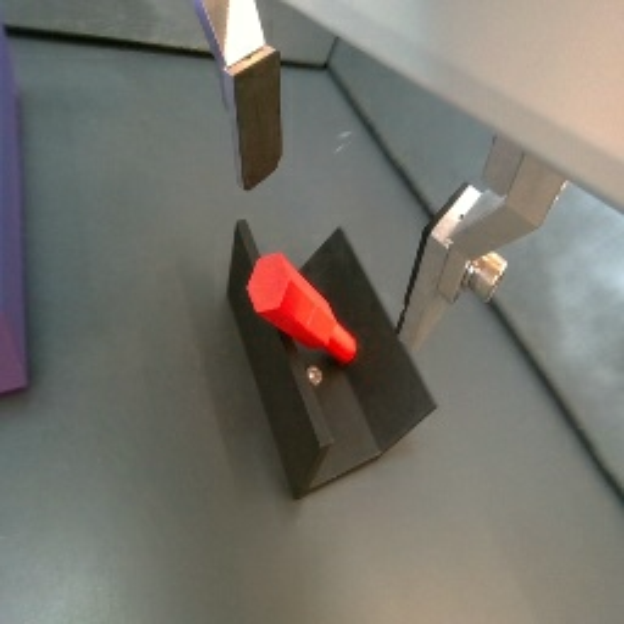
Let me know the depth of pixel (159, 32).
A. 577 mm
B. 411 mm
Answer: B.
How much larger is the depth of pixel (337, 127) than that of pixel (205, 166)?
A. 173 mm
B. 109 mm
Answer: B.
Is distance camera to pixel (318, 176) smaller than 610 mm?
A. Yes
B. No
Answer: A.
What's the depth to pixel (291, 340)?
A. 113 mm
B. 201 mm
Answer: B.
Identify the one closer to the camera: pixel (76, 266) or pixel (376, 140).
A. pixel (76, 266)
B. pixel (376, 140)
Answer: A.
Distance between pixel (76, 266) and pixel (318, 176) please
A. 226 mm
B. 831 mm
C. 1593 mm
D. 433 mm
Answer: A.
